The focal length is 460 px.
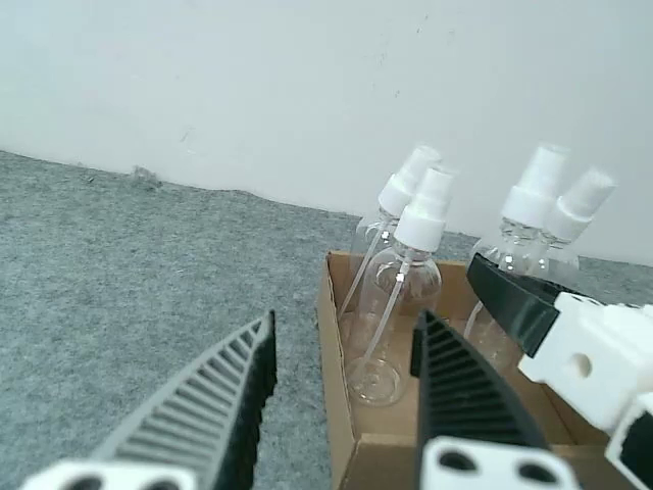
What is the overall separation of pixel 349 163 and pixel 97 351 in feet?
0.933

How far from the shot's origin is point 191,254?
1.248 ft

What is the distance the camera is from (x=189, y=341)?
0.986ft

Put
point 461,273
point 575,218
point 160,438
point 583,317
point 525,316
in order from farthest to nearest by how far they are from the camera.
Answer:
point 461,273 → point 575,218 → point 525,316 → point 583,317 → point 160,438

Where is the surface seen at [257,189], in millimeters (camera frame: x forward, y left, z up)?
(484, 71, 59)

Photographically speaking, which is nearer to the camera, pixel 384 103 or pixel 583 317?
pixel 583 317

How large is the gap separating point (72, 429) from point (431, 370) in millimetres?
220

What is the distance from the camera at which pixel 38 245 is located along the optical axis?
14.18 inches

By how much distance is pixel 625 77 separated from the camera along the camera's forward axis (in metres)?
0.403

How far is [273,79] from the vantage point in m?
0.424

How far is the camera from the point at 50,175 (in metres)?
0.454

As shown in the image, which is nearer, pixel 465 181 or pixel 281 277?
pixel 281 277

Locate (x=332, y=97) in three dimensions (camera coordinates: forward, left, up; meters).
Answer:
(0.430, -0.006, 0.138)

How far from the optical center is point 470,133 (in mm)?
440

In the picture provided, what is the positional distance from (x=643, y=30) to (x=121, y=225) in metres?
0.472

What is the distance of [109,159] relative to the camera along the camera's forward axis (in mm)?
476

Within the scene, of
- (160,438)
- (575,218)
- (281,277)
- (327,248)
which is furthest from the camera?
(327,248)

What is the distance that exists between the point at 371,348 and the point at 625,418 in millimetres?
135

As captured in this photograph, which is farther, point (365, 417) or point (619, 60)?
point (619, 60)

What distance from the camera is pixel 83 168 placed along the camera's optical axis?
1.557ft

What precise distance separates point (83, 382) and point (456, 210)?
1.215 ft

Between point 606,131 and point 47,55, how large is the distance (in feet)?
1.719

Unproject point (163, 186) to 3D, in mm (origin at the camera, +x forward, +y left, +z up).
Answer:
(473, 166, 61)
